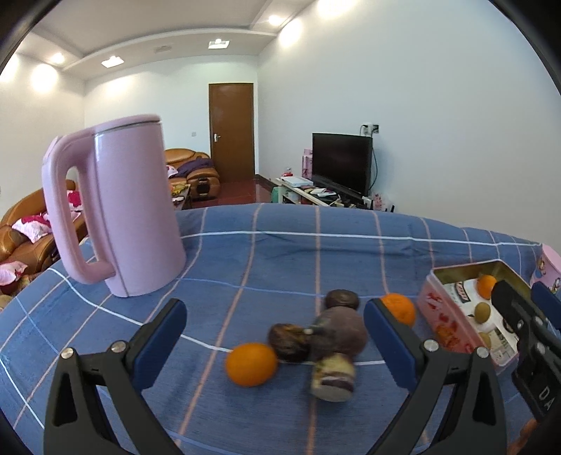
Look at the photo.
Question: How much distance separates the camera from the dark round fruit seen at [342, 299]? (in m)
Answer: 0.203 m

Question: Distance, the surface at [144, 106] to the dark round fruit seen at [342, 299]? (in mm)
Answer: 4480 mm

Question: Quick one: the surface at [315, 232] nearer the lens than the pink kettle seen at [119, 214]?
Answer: No

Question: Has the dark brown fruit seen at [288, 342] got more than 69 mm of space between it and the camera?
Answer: Yes

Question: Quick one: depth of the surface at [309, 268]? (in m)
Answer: 0.273 m

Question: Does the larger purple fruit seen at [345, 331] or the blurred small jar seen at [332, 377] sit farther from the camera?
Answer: The larger purple fruit

